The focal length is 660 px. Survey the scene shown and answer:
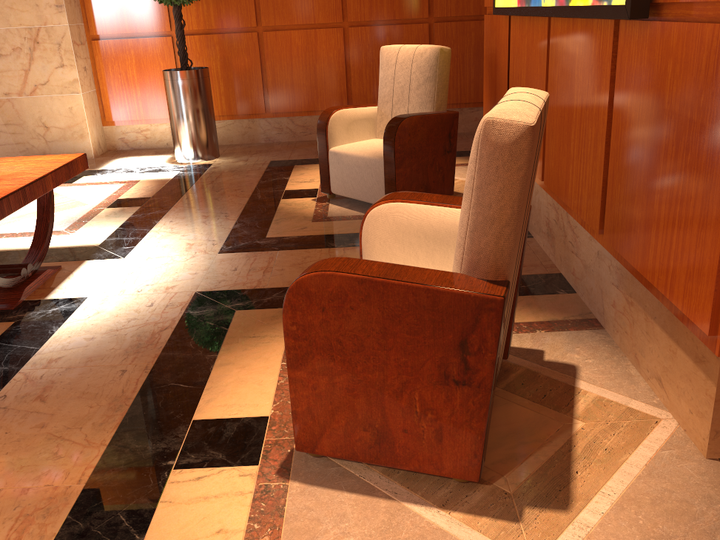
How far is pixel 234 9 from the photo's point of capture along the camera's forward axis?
5.96m

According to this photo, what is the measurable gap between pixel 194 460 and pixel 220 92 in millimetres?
4957

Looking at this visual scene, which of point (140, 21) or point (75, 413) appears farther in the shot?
point (140, 21)

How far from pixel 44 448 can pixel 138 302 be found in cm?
105

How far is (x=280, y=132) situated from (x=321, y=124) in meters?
2.31

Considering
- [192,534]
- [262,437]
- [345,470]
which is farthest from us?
[262,437]

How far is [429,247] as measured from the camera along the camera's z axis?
7.09 feet

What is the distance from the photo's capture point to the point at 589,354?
234 centimetres

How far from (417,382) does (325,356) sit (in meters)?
0.25

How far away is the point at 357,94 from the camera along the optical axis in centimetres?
625

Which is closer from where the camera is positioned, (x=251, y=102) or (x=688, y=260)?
(x=688, y=260)

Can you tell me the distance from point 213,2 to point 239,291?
395 centimetres

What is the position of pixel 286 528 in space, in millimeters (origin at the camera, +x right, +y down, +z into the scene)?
(-180, 636, 1644)

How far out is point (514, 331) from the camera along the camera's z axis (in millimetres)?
2529

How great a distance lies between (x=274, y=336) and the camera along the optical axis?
260 centimetres

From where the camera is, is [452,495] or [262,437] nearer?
[452,495]

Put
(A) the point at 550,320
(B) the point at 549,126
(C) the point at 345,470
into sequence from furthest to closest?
1. (B) the point at 549,126
2. (A) the point at 550,320
3. (C) the point at 345,470

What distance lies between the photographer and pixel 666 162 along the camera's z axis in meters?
1.82

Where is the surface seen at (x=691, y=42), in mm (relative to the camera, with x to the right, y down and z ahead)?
(845, -580, 1639)

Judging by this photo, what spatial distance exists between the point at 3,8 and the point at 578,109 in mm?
5306

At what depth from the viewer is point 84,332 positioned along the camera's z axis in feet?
8.92

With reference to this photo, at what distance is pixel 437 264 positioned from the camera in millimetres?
2176

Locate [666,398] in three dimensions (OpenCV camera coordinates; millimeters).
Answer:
(937, 392, 2012)
